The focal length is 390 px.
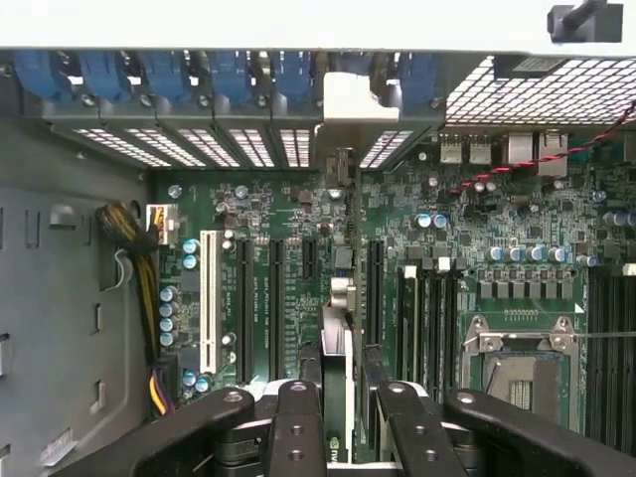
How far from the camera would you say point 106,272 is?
0.649 ft

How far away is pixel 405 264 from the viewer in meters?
0.248

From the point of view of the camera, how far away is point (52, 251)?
155mm

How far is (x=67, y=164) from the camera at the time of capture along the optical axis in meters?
0.164

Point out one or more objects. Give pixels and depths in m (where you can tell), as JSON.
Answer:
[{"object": "gpu", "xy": [340, 297]}, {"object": "CPU socket", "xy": [522, 357], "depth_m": 0.248}, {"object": "motherboard", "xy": [478, 219], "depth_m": 0.249}]

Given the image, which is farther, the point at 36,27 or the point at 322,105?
the point at 322,105

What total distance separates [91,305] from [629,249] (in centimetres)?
31.7

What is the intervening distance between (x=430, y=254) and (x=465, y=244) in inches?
0.92

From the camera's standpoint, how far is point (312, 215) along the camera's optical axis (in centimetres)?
24.7

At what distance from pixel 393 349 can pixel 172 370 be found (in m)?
0.137

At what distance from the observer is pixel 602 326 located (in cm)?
24.9

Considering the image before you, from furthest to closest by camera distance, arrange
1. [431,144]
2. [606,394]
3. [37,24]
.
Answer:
[606,394]
[431,144]
[37,24]

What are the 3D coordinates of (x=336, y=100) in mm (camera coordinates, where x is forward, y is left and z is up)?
(128, -6, 47)

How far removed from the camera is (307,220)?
24.7cm

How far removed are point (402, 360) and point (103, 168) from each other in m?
0.202

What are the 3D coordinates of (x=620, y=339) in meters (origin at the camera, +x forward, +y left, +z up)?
(0.250, -0.196, -0.062)

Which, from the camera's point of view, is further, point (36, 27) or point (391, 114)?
point (391, 114)

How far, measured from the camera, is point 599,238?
0.250 metres
